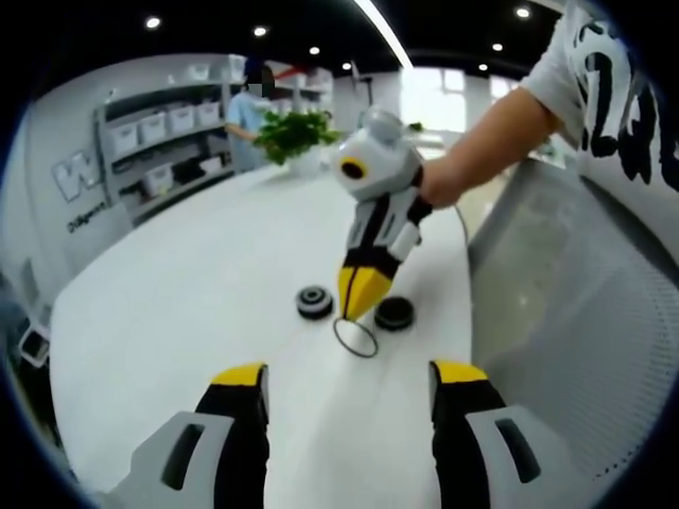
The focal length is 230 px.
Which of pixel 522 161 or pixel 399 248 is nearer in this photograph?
pixel 399 248

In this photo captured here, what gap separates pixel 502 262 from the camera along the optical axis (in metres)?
0.28

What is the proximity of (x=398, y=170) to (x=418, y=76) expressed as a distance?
211.39 inches

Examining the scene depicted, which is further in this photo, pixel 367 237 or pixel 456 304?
pixel 456 304

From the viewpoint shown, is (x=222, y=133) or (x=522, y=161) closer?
(x=522, y=161)

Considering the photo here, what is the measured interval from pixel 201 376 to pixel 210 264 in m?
0.24

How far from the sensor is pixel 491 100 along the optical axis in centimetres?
303.9

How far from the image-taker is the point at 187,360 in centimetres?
19.6

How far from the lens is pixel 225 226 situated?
518 millimetres

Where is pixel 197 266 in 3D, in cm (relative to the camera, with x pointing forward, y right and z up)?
(36.6, -27.8, -1.4)

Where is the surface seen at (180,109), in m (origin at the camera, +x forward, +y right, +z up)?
(1.333, -1.524, 1.409)

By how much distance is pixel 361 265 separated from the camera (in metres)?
0.20

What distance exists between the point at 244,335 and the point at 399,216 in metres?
0.21

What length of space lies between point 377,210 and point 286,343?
16.9 cm

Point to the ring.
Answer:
(354, 338)

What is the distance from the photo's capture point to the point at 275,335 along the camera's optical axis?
0.23 m

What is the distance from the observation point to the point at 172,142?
1691mm

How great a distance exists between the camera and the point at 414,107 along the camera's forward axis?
3897 millimetres
